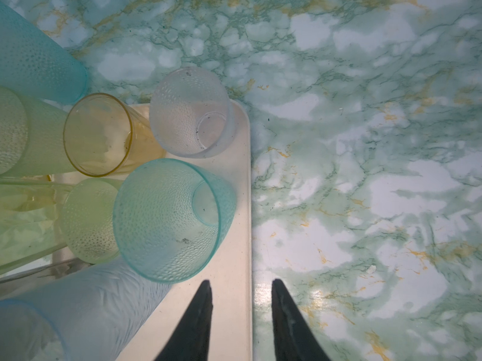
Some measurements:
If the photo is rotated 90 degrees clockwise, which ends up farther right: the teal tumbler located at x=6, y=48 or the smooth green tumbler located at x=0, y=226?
The teal tumbler.
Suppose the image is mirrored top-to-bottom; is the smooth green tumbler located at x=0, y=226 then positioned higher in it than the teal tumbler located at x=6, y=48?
Yes.
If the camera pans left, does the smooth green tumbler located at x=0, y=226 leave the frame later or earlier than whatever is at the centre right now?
Later.
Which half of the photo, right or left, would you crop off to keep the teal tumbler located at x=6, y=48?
Right.
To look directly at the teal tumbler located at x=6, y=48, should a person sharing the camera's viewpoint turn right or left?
Left.
